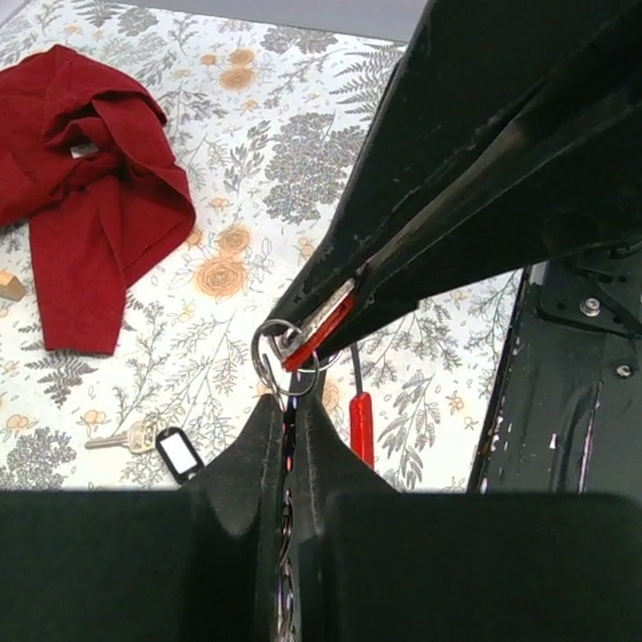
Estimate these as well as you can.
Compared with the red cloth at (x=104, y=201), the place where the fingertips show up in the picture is lower.
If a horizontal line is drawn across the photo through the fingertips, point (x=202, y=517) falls below it.
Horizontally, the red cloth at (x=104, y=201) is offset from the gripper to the left.
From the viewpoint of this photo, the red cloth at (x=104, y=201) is 52.7 centimeters away.
